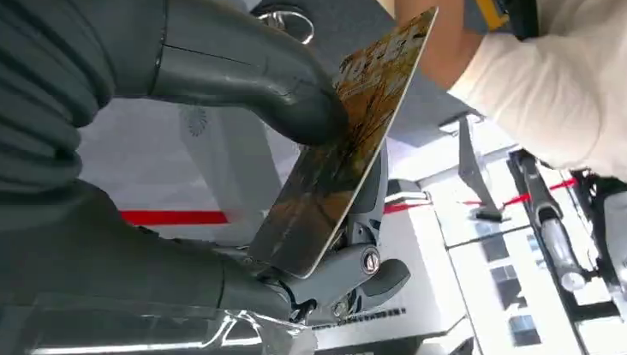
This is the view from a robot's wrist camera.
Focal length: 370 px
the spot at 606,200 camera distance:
1.36m.
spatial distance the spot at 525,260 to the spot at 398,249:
1.70m.
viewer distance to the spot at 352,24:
1.78m.
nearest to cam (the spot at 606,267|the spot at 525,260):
The spot at 606,267.
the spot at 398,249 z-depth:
5.40m.
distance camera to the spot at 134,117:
2.12m.
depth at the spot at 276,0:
1.51m.
